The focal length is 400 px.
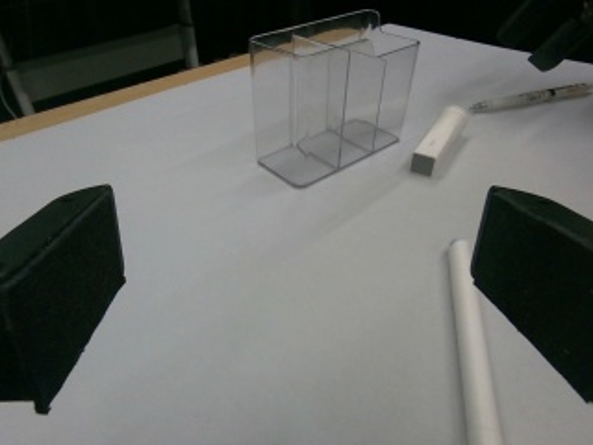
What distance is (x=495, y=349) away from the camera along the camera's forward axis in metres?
0.208

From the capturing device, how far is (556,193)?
0.314 metres

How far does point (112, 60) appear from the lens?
1719 mm

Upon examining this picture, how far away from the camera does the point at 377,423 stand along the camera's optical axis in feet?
0.582

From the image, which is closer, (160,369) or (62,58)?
(160,369)

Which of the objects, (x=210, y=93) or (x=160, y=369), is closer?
(x=160, y=369)

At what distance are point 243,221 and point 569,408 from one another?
0.205 meters

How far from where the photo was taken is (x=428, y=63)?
546mm

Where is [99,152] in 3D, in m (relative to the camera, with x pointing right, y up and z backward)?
(-0.185, 0.065, -0.364)

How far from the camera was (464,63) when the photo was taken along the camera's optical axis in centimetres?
54.3

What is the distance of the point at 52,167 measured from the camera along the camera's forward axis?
345mm

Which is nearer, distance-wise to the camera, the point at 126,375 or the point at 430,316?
the point at 126,375

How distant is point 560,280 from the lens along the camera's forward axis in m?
0.077

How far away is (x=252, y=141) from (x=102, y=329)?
224 mm

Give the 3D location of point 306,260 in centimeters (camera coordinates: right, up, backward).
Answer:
(0.6, -2.4, -25.6)

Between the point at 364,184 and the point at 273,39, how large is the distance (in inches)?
5.09

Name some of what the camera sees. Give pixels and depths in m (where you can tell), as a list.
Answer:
- clear compartmented holder (334, 91)
- long white stick (475, 349): 0.196 m

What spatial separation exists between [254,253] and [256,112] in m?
0.119
